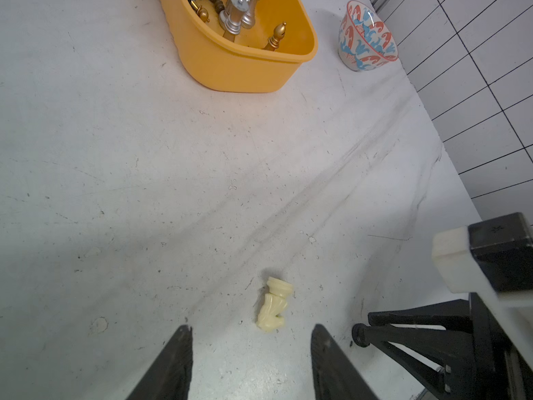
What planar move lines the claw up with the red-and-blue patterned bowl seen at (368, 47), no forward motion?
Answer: 193 mm to the right, then 131 mm up
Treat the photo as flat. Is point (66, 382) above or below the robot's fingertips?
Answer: Below
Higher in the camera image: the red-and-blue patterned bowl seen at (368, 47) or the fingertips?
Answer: The red-and-blue patterned bowl seen at (368, 47)
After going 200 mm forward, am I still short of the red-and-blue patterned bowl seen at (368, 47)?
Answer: Yes
